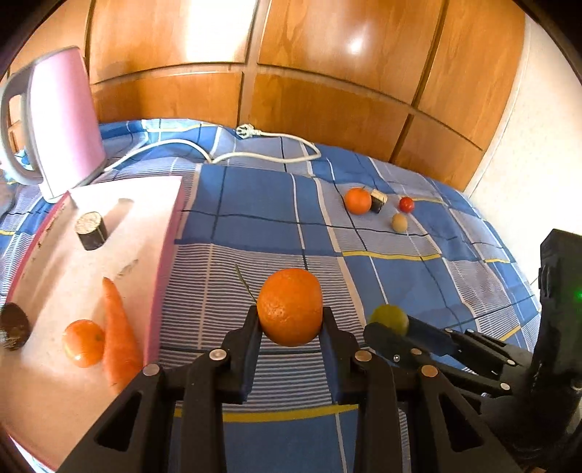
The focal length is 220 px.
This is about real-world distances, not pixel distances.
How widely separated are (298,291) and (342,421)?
4.22 inches

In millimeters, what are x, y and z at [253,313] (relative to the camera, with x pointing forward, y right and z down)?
(107, -17, 30)

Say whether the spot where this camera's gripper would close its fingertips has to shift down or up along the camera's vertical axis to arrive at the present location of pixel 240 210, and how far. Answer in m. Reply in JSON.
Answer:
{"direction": "up", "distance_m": 0.084}

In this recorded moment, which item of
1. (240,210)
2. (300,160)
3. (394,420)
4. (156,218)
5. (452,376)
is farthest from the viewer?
(300,160)

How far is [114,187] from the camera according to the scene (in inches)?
8.05

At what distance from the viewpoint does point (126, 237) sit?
0.18 metres

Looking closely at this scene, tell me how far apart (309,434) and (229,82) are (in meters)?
0.52

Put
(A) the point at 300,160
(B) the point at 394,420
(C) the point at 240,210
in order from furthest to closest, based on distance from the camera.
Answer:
(A) the point at 300,160
(C) the point at 240,210
(B) the point at 394,420

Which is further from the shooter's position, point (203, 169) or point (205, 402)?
point (203, 169)

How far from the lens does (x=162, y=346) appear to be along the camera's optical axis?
0.430 ft

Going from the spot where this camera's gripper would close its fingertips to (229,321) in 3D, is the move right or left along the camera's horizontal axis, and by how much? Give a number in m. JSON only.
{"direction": "left", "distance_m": 0.045}

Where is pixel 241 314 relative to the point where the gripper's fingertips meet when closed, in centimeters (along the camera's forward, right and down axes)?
(3.7, -3.6, 1.3)

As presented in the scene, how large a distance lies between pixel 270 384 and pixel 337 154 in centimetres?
41.6

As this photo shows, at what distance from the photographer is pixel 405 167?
0.52 metres

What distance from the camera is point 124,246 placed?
0.586ft

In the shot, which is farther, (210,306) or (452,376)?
(210,306)

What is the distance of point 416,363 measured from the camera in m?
0.09

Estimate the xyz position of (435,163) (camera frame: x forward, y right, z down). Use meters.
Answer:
(0.513, 0.432, -0.265)

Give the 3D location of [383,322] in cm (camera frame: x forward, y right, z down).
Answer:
(14.6, 6.9, 5.0)

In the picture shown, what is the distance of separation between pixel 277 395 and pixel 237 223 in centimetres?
17.5

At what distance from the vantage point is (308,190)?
30.3cm

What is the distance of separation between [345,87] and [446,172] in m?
0.43

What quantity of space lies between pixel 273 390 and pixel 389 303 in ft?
0.46

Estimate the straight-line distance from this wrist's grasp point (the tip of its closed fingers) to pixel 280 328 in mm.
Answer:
35

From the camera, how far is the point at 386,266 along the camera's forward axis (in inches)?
9.47

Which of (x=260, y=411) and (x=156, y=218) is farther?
(x=156, y=218)

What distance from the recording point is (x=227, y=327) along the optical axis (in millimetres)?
157
